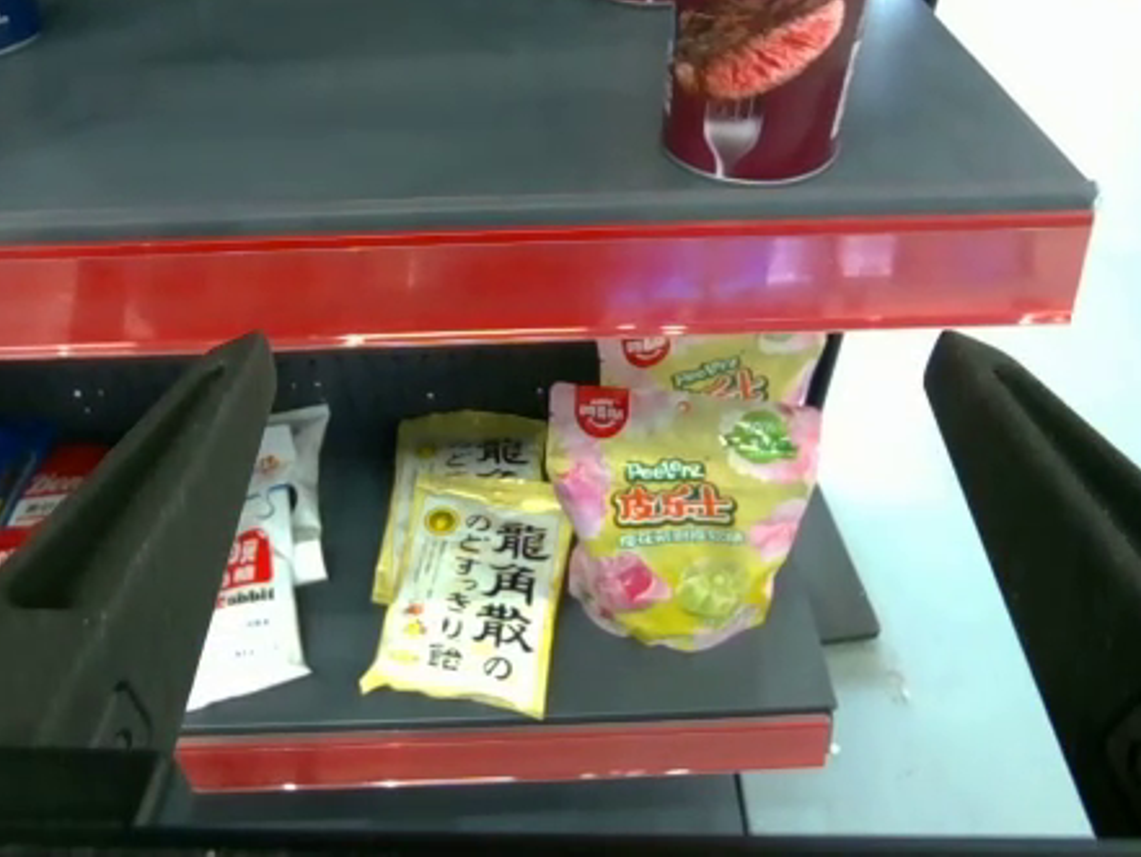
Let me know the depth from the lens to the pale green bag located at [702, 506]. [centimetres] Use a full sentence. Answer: The pale green bag located at [702, 506] has a depth from the camera of 55.4 centimetres.
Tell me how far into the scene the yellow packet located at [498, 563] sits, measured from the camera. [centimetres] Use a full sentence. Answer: The camera is separated from the yellow packet located at [498, 563] by 65.6 centimetres.
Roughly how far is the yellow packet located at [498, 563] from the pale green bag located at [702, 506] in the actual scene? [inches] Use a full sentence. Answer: In the real scene, the yellow packet located at [498, 563] and the pale green bag located at [702, 506] are separated by 7.1 inches, point to point.
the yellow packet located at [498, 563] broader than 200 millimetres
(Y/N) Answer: N.
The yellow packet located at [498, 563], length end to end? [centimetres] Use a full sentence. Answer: The real-world length of the yellow packet located at [498, 563] comes to approximately 17.3 centimetres.
